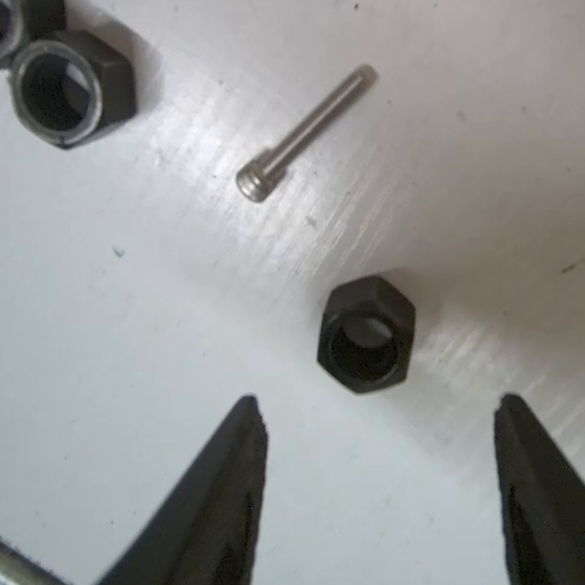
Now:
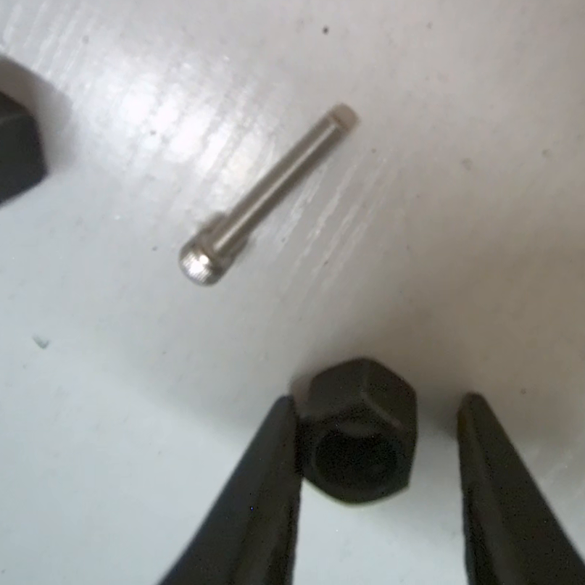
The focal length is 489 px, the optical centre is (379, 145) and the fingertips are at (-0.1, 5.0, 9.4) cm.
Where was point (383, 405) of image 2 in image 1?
[388, 307]
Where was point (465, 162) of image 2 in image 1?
[460, 114]
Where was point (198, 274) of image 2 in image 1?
[251, 192]
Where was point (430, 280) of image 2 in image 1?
[431, 211]
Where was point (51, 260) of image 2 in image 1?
[135, 181]
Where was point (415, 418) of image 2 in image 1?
[413, 326]
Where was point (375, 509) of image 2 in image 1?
[377, 397]
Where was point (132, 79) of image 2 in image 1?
[208, 40]
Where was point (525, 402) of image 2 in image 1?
[507, 323]
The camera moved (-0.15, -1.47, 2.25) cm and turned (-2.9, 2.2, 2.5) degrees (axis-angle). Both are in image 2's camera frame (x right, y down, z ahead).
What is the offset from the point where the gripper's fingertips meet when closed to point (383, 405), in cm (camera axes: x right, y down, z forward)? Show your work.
Same point in image 1: (388, 307)
Lens distortion: small
Corrected for the turn = (388, 307) rotated by (2.9, -2.2, -2.5) degrees = (376, 280)
Shift in y = 280 - 405 = -125 px
Pixels from centre = 280 - 145 = 135 px
Depth = (focal length · move down - pixels from centre · move ahead) / shift = (489 · (-1.47) - 135 · 2.25) / (-125) = (-718.83 - 303.75) / (-125) = -1022.58 / (-125) = 8.2 cm
Right of the camera ≈ 0.1 cm
Down from the camera ≈ 4.1 cm
From the fingertips = (right, down, depth) - fingertips = (0.1, 4.1, 8.2) - (-0.1, 5.0, 9.4) = (0.2, -0.9, -1.2) cm
Between the fingers? maybe
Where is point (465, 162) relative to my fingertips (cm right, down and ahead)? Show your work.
Same point in image 1: (460, 114)
Lens distortion: small
Corrected for the turn = (460, 114) rotated by (2.9, -2.2, -2.5) degrees = (439, 86)
Shift in y = 86 - 162 = -76 px
Pixels from centre = 86 - 145 = -59 px
Depth = (focal length · move down - pixels from centre · move ahead) / shift = (489 · (-1.47) - (-59) · 2.25) / (-76) = (-718.83 - (-132.75)) / (-76) = -586.08 / (-76) = 7.7 cm
Right of the camera = (x - centre x) · depth / focal length = (465 - 379) · 7.7 / 489 = 1.4 cm
Down from the camera = (y - centre y) · depth / focal length = (162 - 145) · 7.7 / 489 = 0.3 cm
From the fingertips = (right, down, depth) - fingertips = (1.4, 0.3, 7.7) - (-0.1, 5.0, 9.4) = (1.5, -4.7, -1.7) cm
Between the fingers? no
